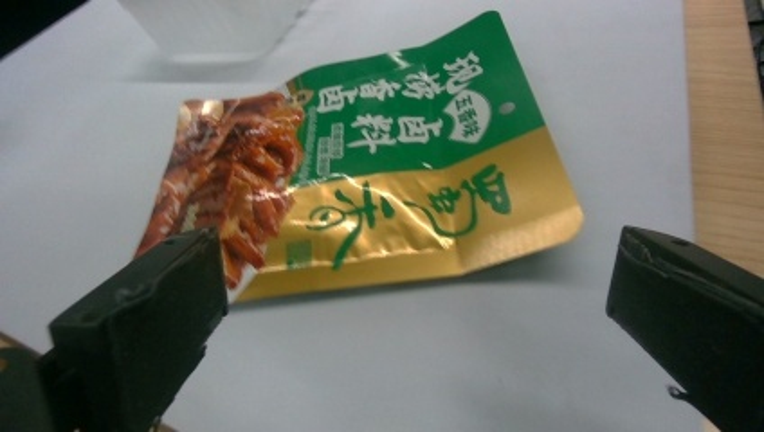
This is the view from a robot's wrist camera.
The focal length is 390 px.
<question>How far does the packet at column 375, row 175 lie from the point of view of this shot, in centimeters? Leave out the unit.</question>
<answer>20.4</answer>
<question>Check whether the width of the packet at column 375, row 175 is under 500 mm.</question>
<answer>yes</answer>
